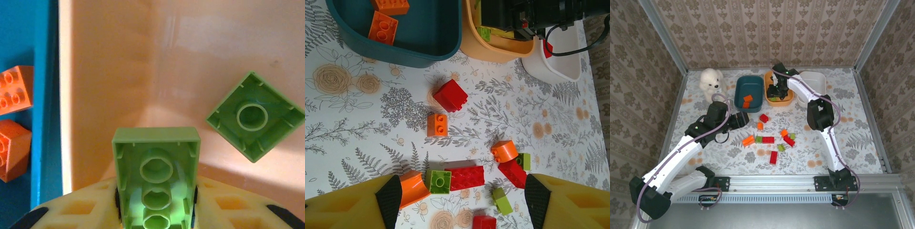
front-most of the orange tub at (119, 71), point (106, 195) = Point (106, 195)
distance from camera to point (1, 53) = 6.7 in
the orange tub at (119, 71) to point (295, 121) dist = 3.3 in
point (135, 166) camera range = 3.1 in
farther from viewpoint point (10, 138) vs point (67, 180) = Point (10, 138)
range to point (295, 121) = 3.1 in
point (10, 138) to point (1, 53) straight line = 3.1 in
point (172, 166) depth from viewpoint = 2.9 in
